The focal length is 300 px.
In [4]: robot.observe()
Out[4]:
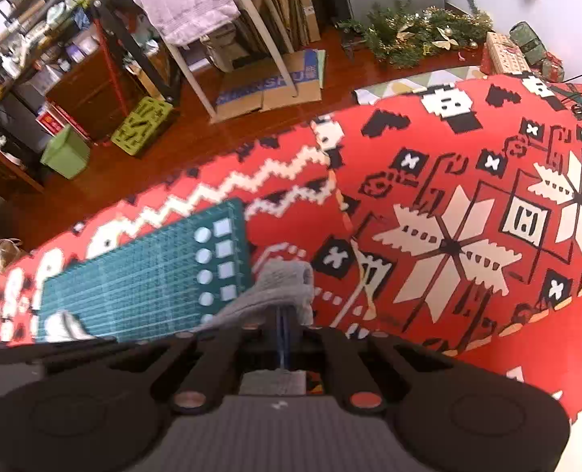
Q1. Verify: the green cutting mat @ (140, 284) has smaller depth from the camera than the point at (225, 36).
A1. Yes

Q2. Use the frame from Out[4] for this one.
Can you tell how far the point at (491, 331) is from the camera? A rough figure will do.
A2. 144 mm

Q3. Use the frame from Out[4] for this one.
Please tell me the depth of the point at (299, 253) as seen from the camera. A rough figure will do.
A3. 207 mm

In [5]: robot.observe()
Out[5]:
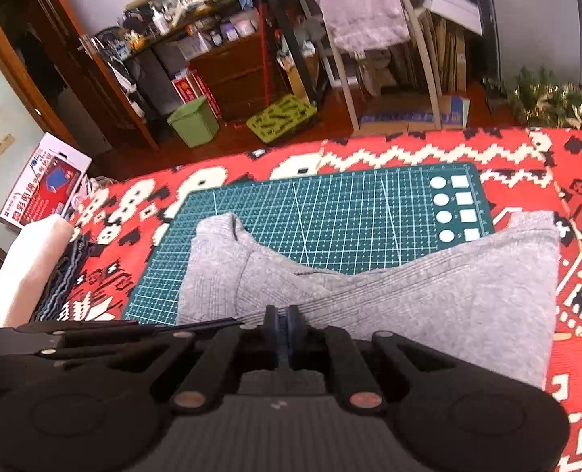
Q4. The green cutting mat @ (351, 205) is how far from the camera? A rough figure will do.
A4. 238 mm

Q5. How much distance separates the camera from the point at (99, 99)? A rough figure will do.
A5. 2026 mm

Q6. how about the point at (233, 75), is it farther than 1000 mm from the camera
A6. Yes

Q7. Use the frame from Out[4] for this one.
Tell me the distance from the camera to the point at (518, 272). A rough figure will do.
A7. 152 mm

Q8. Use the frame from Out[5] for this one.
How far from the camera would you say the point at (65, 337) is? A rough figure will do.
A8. 120 mm

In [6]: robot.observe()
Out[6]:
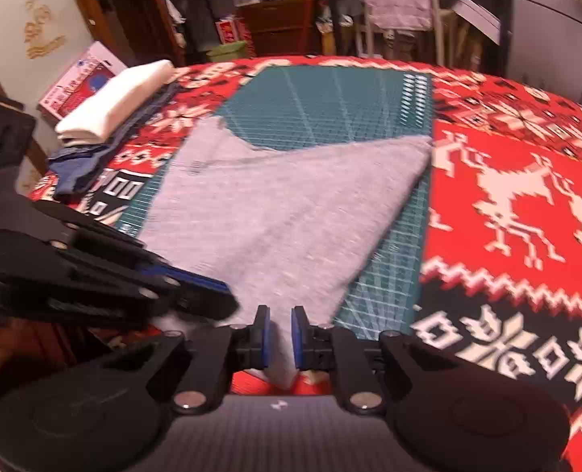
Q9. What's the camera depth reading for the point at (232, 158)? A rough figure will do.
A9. 288 mm

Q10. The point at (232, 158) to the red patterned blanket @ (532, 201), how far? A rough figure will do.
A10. 300 mm

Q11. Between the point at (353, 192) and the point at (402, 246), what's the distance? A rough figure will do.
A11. 56 mm

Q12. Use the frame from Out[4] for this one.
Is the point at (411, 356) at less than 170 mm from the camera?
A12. Yes

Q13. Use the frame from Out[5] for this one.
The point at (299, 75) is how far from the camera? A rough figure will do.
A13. 1400 mm

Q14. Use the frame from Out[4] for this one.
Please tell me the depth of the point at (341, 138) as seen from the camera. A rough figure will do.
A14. 243 mm

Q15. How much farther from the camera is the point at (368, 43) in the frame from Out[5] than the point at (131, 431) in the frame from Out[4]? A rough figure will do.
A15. 759 mm

